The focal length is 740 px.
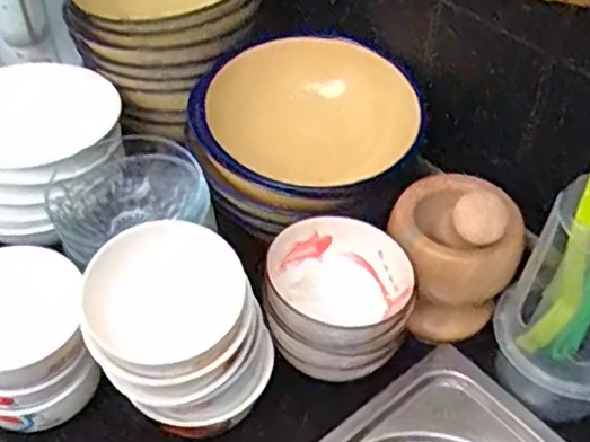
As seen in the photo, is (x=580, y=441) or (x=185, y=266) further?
(x=580, y=441)

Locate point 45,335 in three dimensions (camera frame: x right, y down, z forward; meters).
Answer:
(-0.203, 0.093, 0.591)

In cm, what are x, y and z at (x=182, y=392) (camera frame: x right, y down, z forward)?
(-7.5, 11.4, 48.3)

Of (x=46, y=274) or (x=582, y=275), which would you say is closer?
(x=582, y=275)

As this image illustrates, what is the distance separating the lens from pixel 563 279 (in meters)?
0.502

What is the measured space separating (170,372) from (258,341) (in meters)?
0.074

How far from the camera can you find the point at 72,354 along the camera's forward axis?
513mm

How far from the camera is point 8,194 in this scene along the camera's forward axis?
60.4 centimetres

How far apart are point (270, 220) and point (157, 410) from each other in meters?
0.189

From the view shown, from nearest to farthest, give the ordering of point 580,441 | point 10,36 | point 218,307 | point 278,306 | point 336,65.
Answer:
point 218,307 < point 278,306 < point 580,441 < point 336,65 < point 10,36

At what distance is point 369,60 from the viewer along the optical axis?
63.7 centimetres

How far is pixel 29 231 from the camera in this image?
63.9cm

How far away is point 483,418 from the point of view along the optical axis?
1.933 feet

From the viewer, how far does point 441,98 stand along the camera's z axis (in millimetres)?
636

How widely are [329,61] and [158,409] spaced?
0.330 metres

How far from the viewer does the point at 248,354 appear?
504 mm

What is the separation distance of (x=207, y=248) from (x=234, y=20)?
0.263 meters

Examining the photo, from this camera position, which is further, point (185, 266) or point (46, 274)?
point (46, 274)

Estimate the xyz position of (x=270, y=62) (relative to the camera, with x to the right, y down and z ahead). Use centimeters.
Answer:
(-2.2, -14.2, 66.3)

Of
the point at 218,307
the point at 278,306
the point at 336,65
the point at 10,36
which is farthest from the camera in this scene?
the point at 10,36

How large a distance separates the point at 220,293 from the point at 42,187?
215 millimetres

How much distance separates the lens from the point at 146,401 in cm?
49.1

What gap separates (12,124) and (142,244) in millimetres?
286
